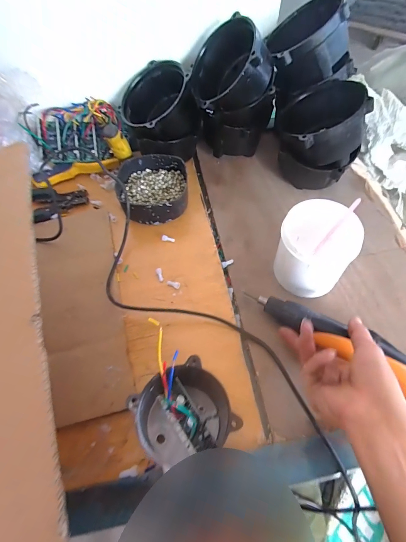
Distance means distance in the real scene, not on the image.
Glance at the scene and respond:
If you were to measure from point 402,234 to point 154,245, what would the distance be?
0.40 meters

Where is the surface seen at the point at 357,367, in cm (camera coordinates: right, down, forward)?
(15.3, 9.5, 29.9)

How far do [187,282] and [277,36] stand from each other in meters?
0.47

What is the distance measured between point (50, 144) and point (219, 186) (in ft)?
1.08

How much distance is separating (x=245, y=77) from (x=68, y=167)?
363mm

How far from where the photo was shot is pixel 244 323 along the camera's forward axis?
429mm

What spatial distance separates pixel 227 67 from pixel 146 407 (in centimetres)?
55.6

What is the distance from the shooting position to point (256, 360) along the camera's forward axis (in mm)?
402

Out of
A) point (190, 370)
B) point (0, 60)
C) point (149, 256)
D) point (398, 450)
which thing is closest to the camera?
point (398, 450)

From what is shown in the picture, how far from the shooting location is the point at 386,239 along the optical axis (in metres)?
0.48

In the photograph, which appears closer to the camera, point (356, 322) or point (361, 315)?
point (356, 322)

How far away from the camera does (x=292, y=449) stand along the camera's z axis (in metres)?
0.34

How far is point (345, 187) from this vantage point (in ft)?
1.77

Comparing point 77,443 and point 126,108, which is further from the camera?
point 126,108

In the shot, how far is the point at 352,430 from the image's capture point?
26.4 cm

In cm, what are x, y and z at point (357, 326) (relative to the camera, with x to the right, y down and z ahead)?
(17.7, 6.4, 34.7)

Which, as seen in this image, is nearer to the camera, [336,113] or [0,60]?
[336,113]

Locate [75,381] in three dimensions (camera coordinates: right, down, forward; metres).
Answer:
(-0.155, 0.135, 0.368)

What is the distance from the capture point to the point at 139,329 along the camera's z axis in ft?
1.37

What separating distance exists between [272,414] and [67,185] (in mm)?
520

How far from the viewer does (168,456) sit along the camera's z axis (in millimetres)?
329

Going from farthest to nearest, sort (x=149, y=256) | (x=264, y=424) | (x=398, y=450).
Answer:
(x=149, y=256) → (x=264, y=424) → (x=398, y=450)

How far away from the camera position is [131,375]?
1.260 ft
